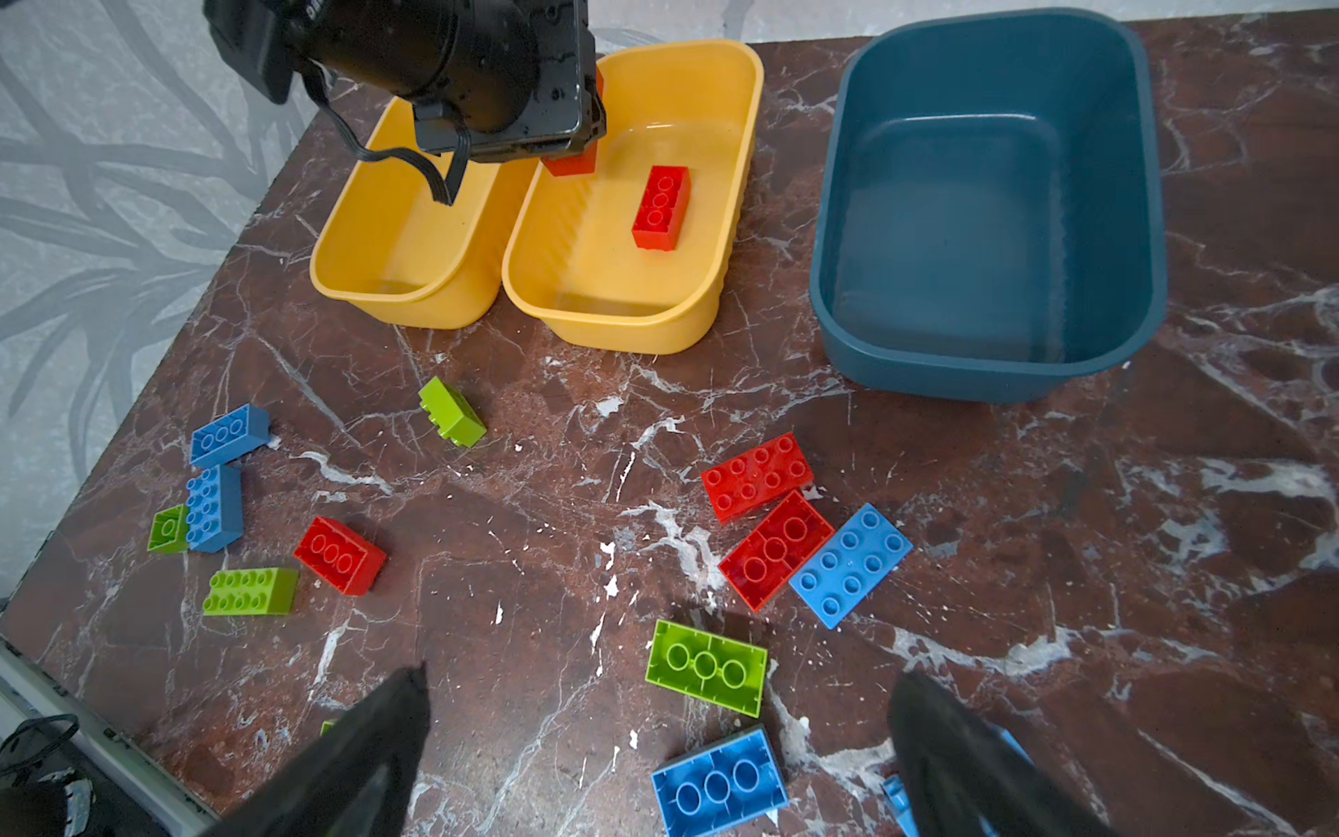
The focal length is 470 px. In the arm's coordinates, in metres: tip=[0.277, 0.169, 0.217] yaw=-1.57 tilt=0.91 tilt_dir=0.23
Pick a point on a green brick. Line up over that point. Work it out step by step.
Green brick: pixel (699, 664)
Going straight down, the gripper lands at: (742, 657)
Offset right in the image ≈ -0.024 m
Offset up in the image ≈ -0.003 m
Image right, in the arm's axes = (cos(yaw), sin(yaw)) = (cos(-1.57), sin(-1.57)) = (0.001, -1.000)
Image up, in the arm's axes = (-sin(yaw), cos(yaw)) = (1.000, 0.001)
Move = offset right · image right + offset up · image up = -0.024 · (0.001, -1.000) + (-0.003) · (1.000, 0.001) = (-0.003, 0.024) m
New position = tip + move = (0.277, 0.169) + (-0.003, 0.024) = (0.274, 0.193) m
Distance to move = √((-0.003)² + 0.024²) = 0.024 m
Lined up before the move (within 0.02 m)? 0.024 ≥ 0.02, so no
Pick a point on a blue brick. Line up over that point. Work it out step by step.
Blue brick: pixel (867, 547)
Going straight down, the gripper lands at: (742, 657)
Offset right in the image ≈ 0.074 m
Offset up in the image ≈ 0.053 m
Image right, in the arm's axes = (cos(yaw), sin(yaw)) = (cos(-1.57), sin(-1.57)) = (0.001, -1.000)
Image up, in the arm's axes = (-sin(yaw), cos(yaw)) = (1.000, 0.001)
Move = offset right · image right + offset up · image up = 0.074 · (0.001, -1.000) + 0.053 · (1.000, 0.001) = (0.053, -0.074) m
New position = tip + move = (0.277, 0.169) + (0.053, -0.074) = (0.330, 0.095) m
Distance to move = √(0.053² + (-0.074)²) = 0.091 m
Lined up before the move (within 0.02 m)? 0.091 ≥ 0.02, so no
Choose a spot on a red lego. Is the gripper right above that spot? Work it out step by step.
Red lego: pixel (792, 530)
Going straight down, the gripper lands at: (742, 657)
Offset right in the image ≈ 0.035 m
Offset up in the image ≈ 0.065 m
Image right, in the arm's axes = (cos(yaw), sin(yaw)) = (cos(-1.57), sin(-1.57)) = (0.001, -1.000)
Image up, in the arm's axes = (-sin(yaw), cos(yaw)) = (1.000, 0.001)
Move = offset right · image right + offset up · image up = 0.035 · (0.001, -1.000) + 0.065 · (1.000, 0.001) = (0.065, -0.035) m
New position = tip + move = (0.277, 0.169) + (0.065, -0.035) = (0.342, 0.134) m
Distance to move = √(0.065² + (-0.035)²) = 0.074 m
Lined up (within 0.02 m)? 0.074 ≥ 0.02, so no
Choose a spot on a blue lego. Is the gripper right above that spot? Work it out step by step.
Blue lego: pixel (718, 786)
Going straight down, the gripper lands at: (742, 657)
Offset right in the image ≈ -0.017 m
Offset up in the image ≈ -0.057 m
Image right, in the arm's axes = (cos(yaw), sin(yaw)) = (cos(-1.57), sin(-1.57)) = (0.001, -1.000)
Image up, in the arm's axes = (-sin(yaw), cos(yaw)) = (1.000, 0.001)
Move = offset right · image right + offset up · image up = -0.017 · (0.001, -1.000) + (-0.057) · (1.000, 0.001) = (-0.057, 0.017) m
New position = tip + move = (0.277, 0.169) + (-0.057, 0.017) = (0.220, 0.186) m
Distance to move = √((-0.057)² + 0.017²) = 0.059 m
Lined up (within 0.02 m)? 0.059 ≥ 0.02, so no
